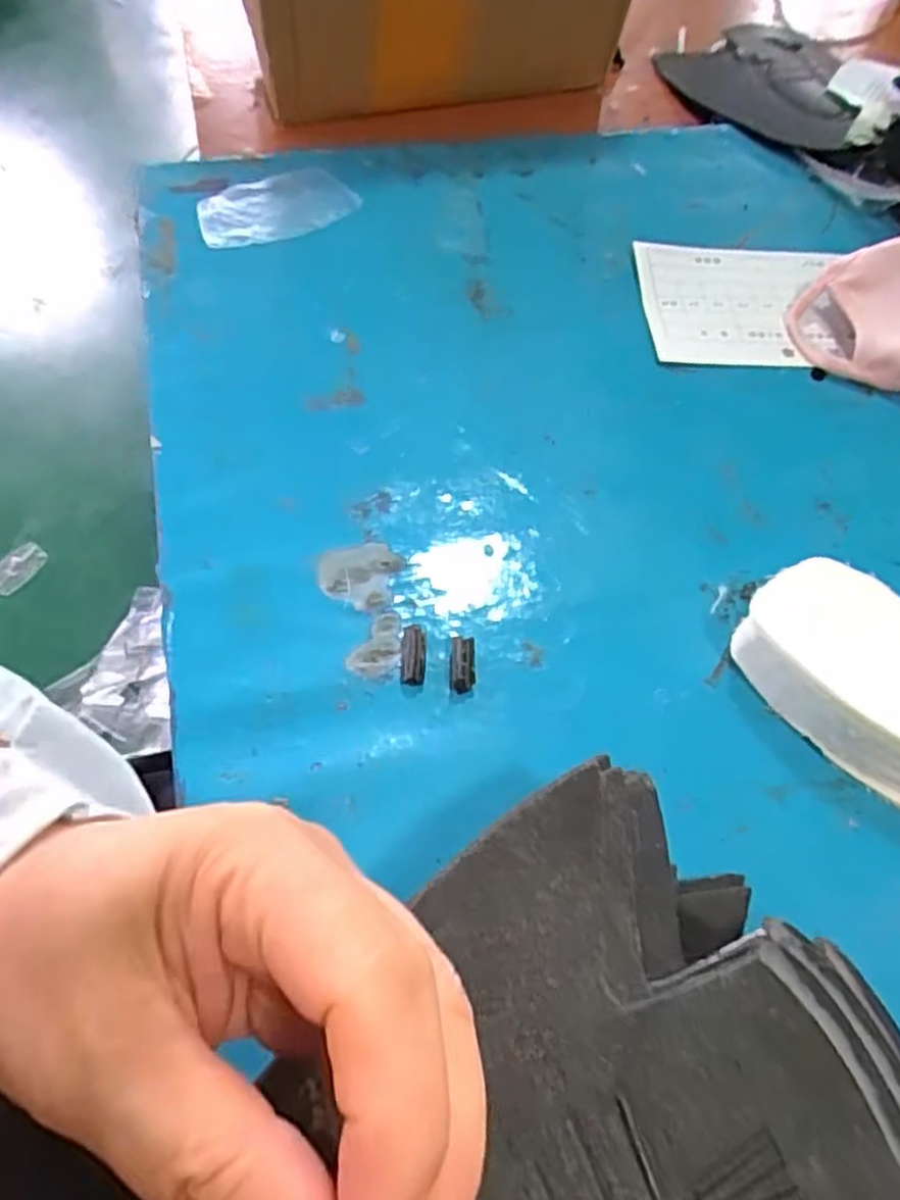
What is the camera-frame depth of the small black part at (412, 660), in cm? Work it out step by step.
Opposite edges: (414, 625), (412, 688)
True size across the view ≈ 2.6 cm
Apparent size = √((414 - 412)² + (688 - 625)²) = 63 px
Focal length ≈ 770 px
Distance from the camera = focal length × true size / apparent size = 770 × 2.6 / 63 = 31.8 cm
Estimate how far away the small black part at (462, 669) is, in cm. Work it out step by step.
Opposite edges: (462, 635), (462, 696)
True size across the view ≈ 2.4 cm
Apparent size = 696 - 635 = 61 px
Distance from the camera = focal length × true size / apparent size = 770 × 2.4 / 61 = 30.3 cm
